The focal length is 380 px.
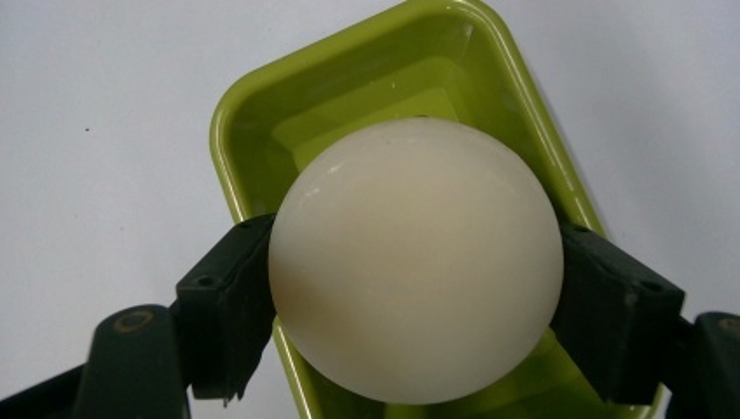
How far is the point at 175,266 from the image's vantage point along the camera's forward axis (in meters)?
0.149

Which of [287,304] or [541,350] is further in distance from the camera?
[541,350]

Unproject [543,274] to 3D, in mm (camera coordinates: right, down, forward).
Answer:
(33, 12, 72)

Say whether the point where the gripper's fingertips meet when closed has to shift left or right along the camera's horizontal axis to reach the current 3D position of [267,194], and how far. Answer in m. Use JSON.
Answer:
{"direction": "left", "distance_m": 0.040}

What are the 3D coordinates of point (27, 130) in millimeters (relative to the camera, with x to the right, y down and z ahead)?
(-150, -35, 165)

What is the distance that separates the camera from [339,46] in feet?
0.353

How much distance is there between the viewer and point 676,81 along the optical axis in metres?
0.128

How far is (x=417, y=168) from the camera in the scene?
0.230 feet

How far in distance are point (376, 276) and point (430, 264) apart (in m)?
0.010

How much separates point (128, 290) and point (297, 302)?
11.5 cm

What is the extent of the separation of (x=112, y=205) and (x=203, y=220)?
1.64 inches

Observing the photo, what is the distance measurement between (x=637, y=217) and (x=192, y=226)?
16.2 centimetres

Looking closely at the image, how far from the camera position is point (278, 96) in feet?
0.382

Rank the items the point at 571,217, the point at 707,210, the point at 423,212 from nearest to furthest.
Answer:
1. the point at 423,212
2. the point at 571,217
3. the point at 707,210

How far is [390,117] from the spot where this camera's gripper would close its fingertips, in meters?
0.043

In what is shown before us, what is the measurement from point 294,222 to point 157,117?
0.117 metres

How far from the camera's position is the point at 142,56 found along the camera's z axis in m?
0.159

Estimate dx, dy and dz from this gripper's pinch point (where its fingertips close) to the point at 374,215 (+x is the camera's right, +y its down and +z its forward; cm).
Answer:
(-0.8, -0.5, -4.2)

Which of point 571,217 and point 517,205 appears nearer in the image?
point 517,205

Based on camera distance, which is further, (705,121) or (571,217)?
(705,121)

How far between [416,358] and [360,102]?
87mm

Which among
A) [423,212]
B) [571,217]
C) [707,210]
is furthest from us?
[707,210]

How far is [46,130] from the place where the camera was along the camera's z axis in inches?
6.44

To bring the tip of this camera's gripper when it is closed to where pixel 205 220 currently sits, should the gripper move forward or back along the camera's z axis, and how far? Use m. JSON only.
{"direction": "forward", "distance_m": 0.037}

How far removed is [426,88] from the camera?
129 millimetres

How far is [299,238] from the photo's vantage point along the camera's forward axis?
0.239 feet

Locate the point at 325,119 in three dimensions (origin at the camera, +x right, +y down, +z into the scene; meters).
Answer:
(-0.015, -0.031, 0.131)
